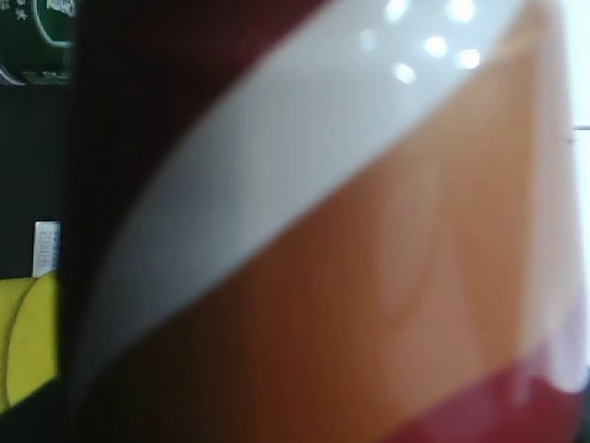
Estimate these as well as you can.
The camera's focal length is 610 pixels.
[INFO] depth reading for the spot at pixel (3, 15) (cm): 22
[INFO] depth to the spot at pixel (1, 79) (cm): 24
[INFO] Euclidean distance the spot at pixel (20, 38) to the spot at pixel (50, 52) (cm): 1
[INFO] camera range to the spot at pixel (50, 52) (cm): 22
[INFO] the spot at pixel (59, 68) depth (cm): 23
